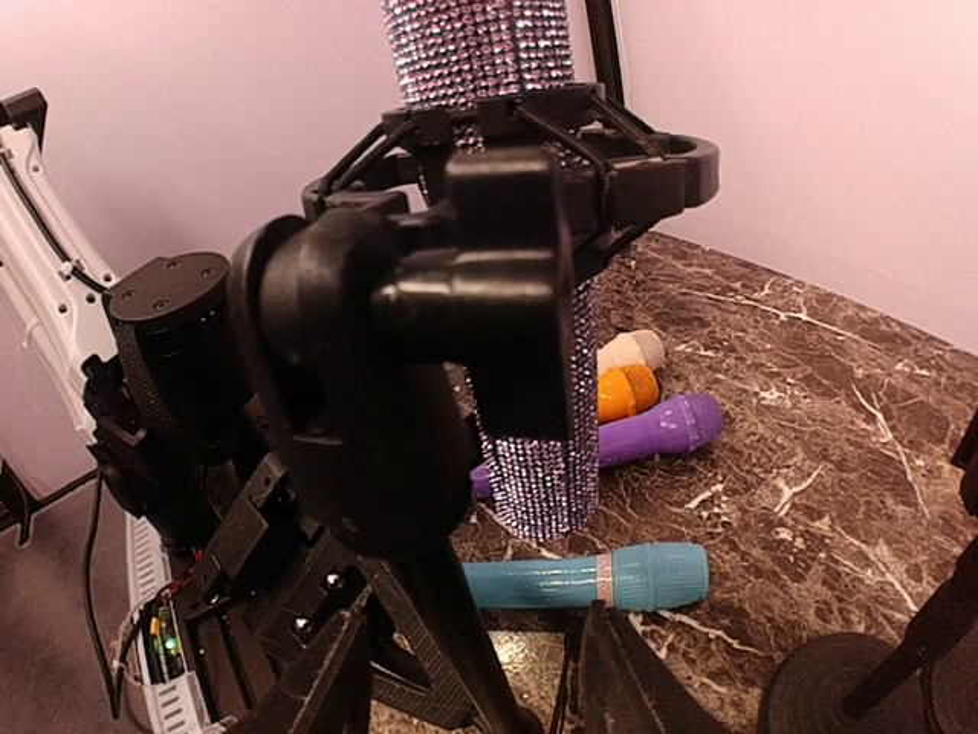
**Question:** In which direction, rightward or leftward from the camera, would a sideways sweep of the sparkly microphone located at (463,52) bring it into contact with the teal microphone located at (650,577)?
**Answer:** Rightward.

**Question:** Suppose the sparkly microphone located at (463,52) gets packed so it sits right over the teal microphone located at (650,577). In the photo, does the sparkly microphone located at (463,52) move left or right?
**Answer:** Right.

**Question:** In a re-render with exponential distance fog, which would show stronger contrast, the sparkly microphone located at (463,52) or the teal microphone located at (650,577)?
**Answer:** The sparkly microphone.

**Question:** If the two were slid sideways, each keeping its distance from the camera, until they overlapped in the picture, which of the sparkly microphone located at (463,52) or the teal microphone located at (650,577) would be partly hidden?
**Answer:** The teal microphone.

